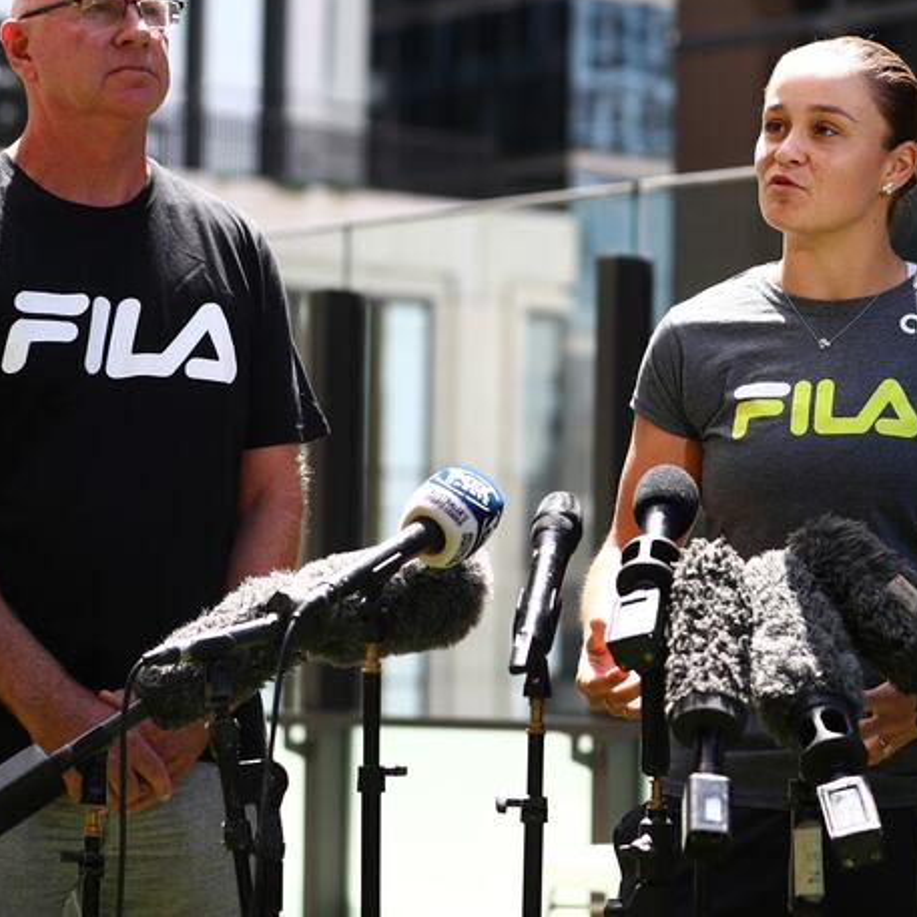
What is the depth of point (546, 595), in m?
3.479
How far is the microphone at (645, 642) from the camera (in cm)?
318.9
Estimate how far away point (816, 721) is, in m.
3.104
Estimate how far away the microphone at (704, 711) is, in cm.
312.4
